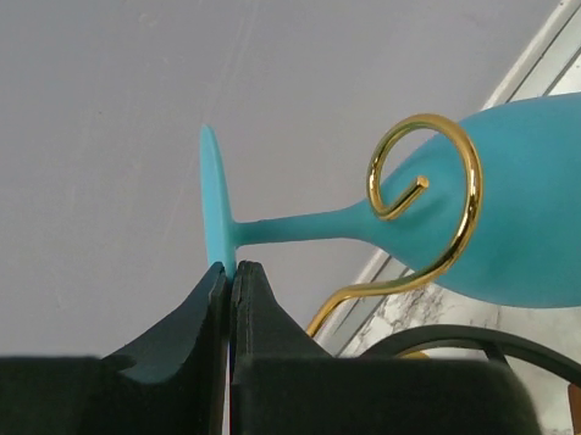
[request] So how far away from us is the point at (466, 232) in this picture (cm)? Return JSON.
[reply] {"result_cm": 13.0}
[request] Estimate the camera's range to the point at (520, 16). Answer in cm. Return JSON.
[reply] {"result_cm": 36.6}
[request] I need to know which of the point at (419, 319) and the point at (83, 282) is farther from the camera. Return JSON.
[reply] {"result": "point at (419, 319)"}
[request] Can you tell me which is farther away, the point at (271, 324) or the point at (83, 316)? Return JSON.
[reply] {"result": "point at (83, 316)"}
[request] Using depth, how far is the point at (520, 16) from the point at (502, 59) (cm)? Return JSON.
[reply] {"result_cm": 3.4}
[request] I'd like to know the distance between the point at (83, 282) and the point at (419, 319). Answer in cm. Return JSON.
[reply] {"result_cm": 31.1}
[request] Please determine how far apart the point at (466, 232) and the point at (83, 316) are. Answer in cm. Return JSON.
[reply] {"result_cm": 37.6}
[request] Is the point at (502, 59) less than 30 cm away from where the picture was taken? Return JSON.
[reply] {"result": false}
